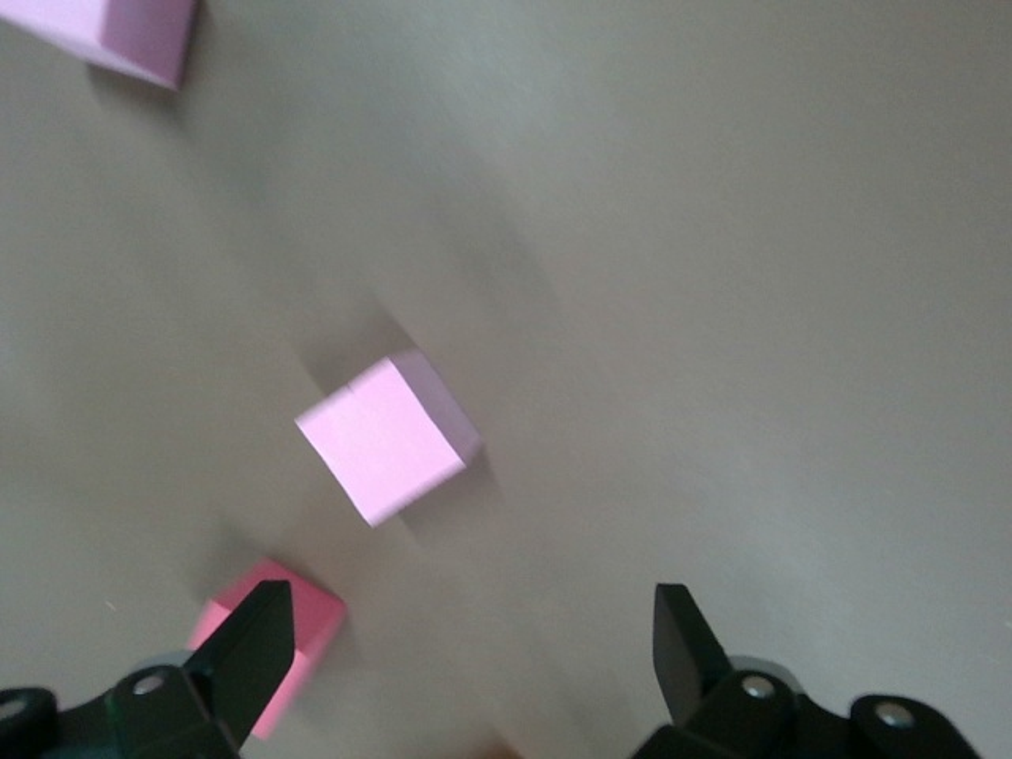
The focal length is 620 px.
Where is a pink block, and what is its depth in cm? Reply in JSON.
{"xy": [391, 434], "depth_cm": 30.2}
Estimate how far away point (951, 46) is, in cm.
30.5
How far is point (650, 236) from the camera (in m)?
0.33
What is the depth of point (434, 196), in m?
0.34
